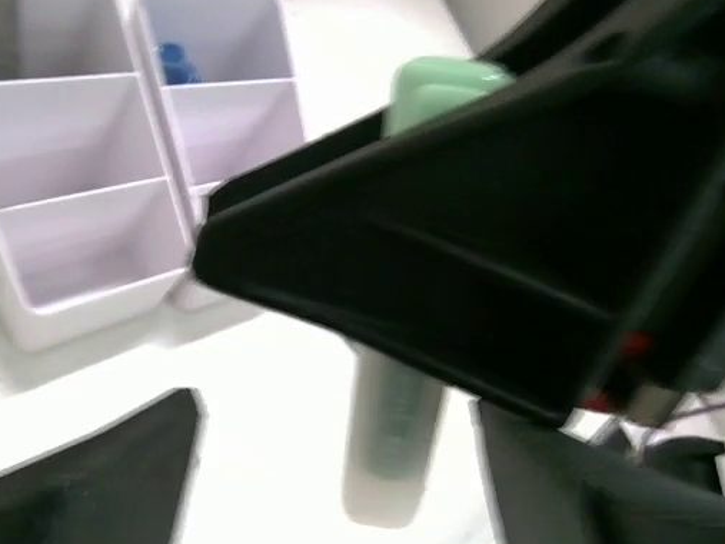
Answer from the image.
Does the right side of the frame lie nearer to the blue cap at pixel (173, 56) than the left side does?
no
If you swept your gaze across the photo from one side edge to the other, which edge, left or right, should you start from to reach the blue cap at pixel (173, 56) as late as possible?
right
